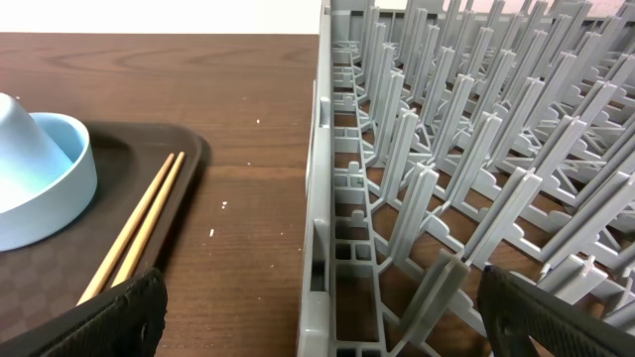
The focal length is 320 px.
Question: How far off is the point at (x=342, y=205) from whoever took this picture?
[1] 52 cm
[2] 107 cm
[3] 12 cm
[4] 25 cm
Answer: 4

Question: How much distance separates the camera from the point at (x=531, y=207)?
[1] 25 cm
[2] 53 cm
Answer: 1

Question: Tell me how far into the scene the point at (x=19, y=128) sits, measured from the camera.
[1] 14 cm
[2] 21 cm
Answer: 2

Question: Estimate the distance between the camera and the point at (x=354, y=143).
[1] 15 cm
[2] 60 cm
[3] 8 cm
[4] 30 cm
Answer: 4

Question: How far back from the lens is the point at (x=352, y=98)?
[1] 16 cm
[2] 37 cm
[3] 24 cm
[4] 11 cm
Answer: 2

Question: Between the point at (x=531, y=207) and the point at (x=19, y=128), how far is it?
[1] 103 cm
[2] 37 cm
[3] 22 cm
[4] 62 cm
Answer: 2

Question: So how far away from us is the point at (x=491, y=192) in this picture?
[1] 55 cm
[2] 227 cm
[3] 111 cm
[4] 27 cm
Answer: 4

